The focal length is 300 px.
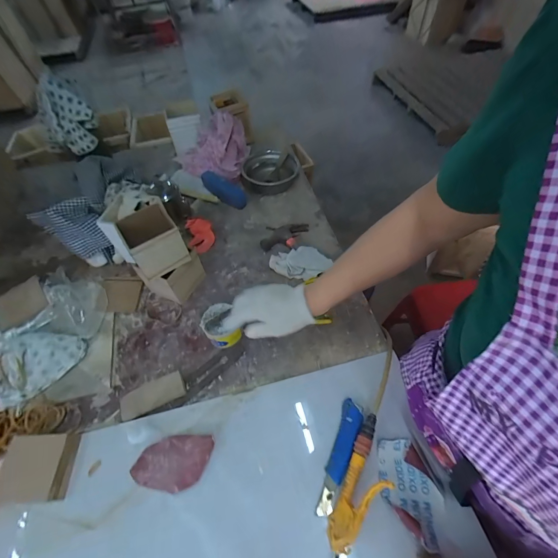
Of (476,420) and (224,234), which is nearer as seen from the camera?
(476,420)

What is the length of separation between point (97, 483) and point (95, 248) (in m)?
0.501

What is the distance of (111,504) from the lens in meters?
0.485

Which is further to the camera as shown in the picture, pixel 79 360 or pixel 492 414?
pixel 79 360

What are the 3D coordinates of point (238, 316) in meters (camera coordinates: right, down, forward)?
(-0.067, 0.063, 0.498)

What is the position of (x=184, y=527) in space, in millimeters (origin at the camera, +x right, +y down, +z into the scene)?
(-148, 388, 469)

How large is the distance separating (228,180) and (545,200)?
82.1 centimetres

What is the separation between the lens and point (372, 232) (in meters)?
0.440

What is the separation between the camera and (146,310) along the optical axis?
27.99 inches

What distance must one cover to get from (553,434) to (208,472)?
487mm

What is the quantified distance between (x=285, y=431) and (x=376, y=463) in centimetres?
15.7

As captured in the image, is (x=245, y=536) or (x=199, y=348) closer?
(x=245, y=536)

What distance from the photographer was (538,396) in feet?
0.615

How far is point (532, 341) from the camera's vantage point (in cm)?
18.4

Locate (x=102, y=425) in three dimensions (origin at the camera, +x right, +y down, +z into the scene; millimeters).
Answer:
(-330, 273, 559)

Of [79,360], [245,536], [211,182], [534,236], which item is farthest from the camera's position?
[211,182]

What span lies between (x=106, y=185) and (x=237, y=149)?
39.7cm

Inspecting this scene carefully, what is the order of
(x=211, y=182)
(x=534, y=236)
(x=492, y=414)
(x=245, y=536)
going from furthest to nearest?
(x=211, y=182) → (x=245, y=536) → (x=492, y=414) → (x=534, y=236)

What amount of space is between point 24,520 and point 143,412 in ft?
0.724

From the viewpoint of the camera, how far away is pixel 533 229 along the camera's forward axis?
0.181m

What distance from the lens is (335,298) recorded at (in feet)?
1.535

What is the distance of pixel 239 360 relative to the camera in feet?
2.036

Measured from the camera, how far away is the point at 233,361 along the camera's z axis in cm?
62.1
